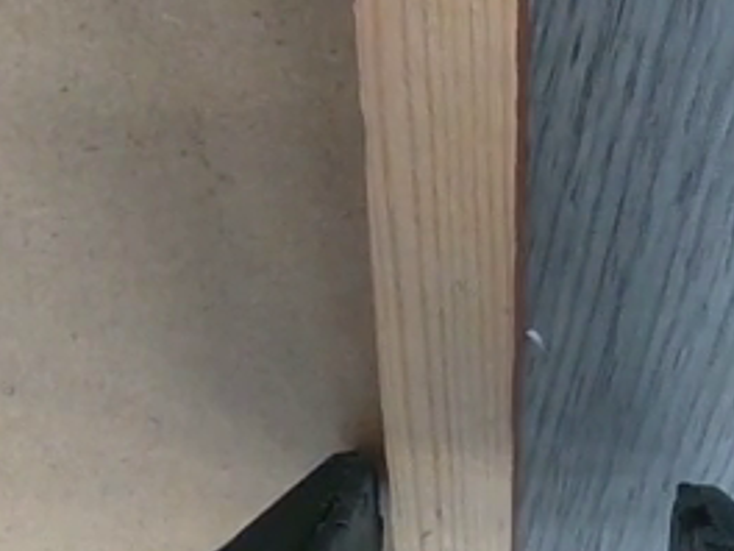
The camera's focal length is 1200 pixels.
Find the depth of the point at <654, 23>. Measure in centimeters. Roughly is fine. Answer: It's roughly 12 centimeters from the lens.
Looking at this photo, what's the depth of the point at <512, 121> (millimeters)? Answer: Around 115 millimeters.
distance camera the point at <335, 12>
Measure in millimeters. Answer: I'd say 123 millimeters.
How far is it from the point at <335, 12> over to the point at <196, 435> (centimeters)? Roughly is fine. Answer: I get 6 centimeters.
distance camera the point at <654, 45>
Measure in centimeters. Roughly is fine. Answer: Depth: 12 centimeters.
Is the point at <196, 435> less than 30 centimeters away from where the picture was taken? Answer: yes
